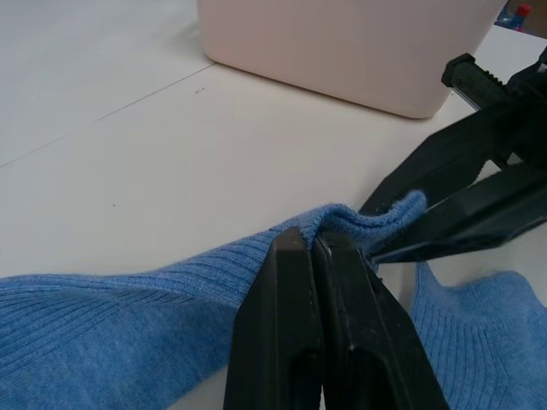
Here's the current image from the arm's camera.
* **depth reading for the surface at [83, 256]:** 17.3 centimeters
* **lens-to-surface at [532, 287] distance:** 18.6 centimeters
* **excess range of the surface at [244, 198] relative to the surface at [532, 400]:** 8.0 centimeters
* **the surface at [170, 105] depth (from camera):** 27.6 centimeters
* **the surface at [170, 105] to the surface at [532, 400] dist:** 27.1 centimeters
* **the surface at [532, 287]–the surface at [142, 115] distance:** 26.7 centimeters
